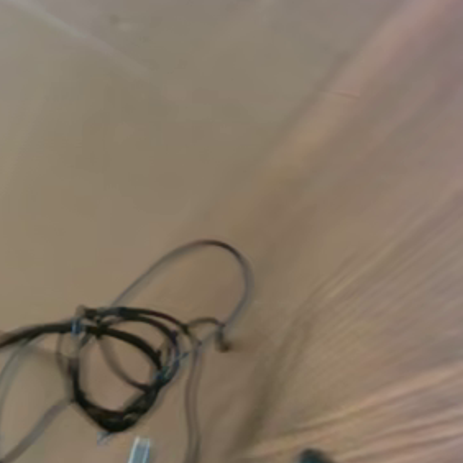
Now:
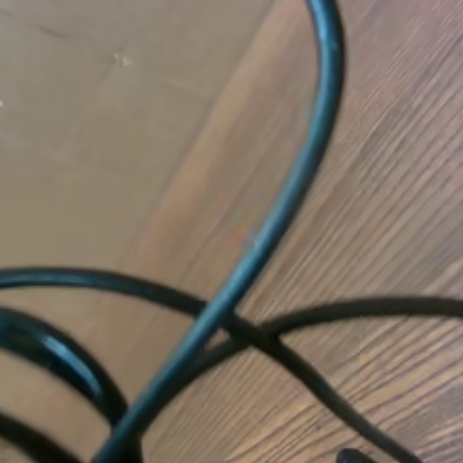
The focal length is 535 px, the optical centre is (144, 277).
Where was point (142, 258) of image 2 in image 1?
[236, 209]
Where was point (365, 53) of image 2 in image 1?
out of view
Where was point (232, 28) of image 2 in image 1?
out of view
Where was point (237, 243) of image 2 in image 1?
[352, 211]
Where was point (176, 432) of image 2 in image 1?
[247, 389]
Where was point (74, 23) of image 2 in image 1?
out of view
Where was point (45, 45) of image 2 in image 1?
out of view
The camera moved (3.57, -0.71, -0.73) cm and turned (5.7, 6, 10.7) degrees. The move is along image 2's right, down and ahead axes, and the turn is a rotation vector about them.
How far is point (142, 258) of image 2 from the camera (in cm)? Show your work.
In image 1: (236, 209)
Lens distortion: small
With the camera's turn undone = (236, 209) rotated by (-5.7, -6, -10.7) degrees = (170, 252)
Shift in x = 170 - 142 = 28 px
Pixels from centre = 170 - 144 = 26 px
Depth = (focal length · move right - pixels from centre · move ahead) / shift = (535 · 3.57 - 26 · (-0.73)) / 28 = (1909.95 - (-18.98)) / 28 = 1928.93 / 28 = 68.9 cm
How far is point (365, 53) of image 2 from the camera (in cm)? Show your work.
In image 1: out of view, so can't triangulate
Estimated depth ≈ 37.8 cm
